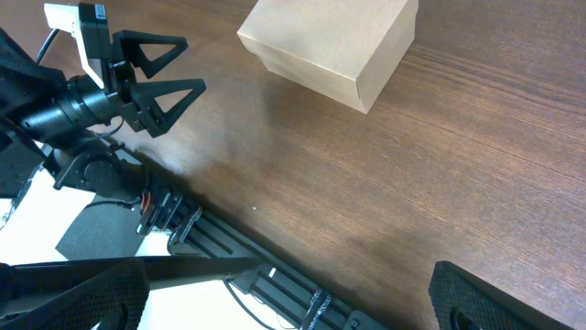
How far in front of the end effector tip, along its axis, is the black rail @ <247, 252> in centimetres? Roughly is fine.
26
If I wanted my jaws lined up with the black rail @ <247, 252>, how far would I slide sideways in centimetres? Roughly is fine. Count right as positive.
-6
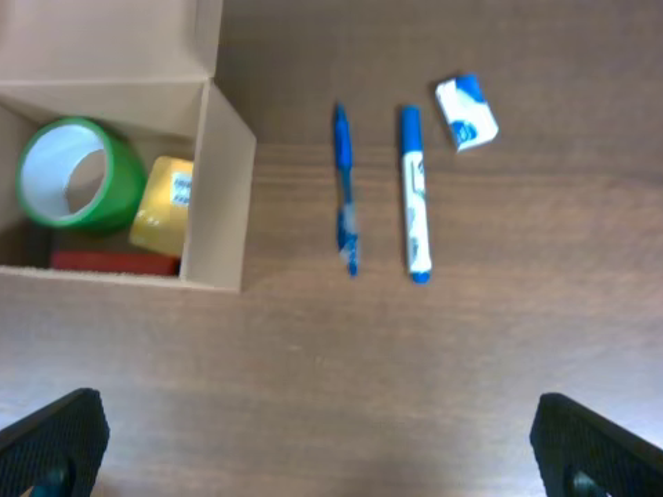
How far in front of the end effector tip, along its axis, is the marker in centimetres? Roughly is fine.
26
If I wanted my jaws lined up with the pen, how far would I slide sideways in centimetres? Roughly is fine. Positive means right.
+2
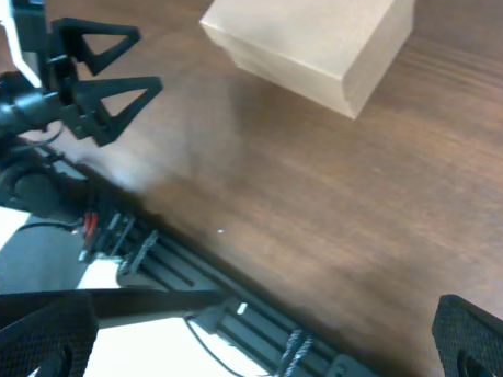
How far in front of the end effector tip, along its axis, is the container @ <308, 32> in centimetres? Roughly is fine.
32
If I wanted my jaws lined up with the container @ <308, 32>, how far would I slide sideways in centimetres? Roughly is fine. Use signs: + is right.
+4
